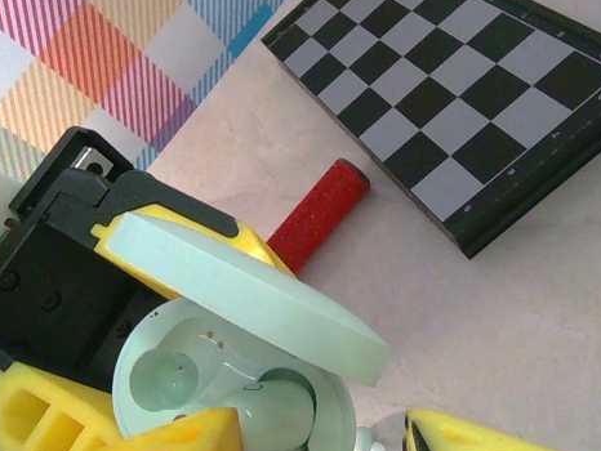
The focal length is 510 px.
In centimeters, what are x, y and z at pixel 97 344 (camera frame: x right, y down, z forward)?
(-6.8, 4.0, 16.9)

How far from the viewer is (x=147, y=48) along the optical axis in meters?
0.66

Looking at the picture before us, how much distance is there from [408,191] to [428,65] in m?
0.12

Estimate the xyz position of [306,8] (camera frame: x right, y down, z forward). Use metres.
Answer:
(0.007, -0.241, 0.571)

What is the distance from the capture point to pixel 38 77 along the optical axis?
1.947 ft

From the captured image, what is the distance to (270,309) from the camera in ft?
0.25

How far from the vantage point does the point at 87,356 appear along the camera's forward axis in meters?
0.17

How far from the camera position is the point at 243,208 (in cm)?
53.9

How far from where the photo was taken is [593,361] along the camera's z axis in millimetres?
312

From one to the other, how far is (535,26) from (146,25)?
1.505ft

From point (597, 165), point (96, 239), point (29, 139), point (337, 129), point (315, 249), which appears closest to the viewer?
point (96, 239)

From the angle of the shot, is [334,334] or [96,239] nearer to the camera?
[334,334]

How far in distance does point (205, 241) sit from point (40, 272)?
0.08 meters

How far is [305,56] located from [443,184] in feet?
0.77

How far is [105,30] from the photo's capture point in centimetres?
61.6

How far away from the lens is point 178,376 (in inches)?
4.69

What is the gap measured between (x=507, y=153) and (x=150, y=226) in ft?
1.08

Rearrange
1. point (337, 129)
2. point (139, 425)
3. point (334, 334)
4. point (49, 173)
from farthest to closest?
point (337, 129) → point (49, 173) → point (139, 425) → point (334, 334)

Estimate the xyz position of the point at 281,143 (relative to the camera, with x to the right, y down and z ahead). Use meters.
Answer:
(-0.020, -0.088, 0.554)

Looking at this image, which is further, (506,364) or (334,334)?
(506,364)

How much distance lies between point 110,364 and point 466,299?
0.28 metres

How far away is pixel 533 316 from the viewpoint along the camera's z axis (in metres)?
0.34

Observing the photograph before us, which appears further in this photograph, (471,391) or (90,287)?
(471,391)
